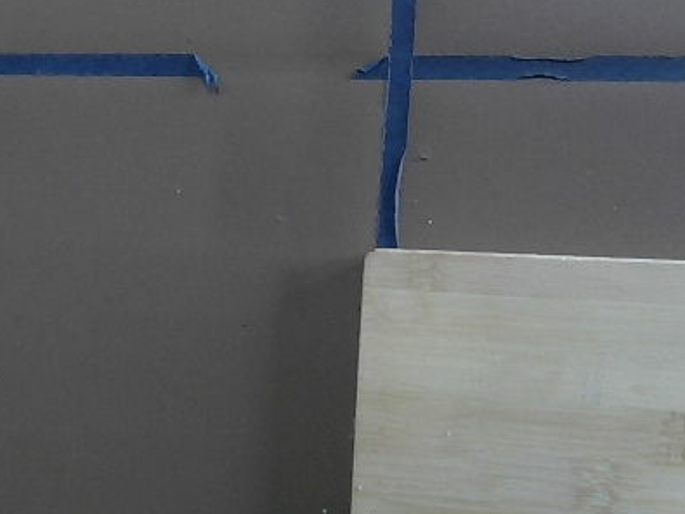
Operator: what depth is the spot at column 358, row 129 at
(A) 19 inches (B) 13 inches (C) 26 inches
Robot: (B) 13 inches
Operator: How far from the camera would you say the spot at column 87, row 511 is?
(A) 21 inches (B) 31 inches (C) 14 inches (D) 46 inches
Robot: (C) 14 inches
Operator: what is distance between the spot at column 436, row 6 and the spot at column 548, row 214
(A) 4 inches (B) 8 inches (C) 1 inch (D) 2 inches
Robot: (A) 4 inches
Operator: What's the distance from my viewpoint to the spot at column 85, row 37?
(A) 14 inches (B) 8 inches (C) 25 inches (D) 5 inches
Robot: (A) 14 inches
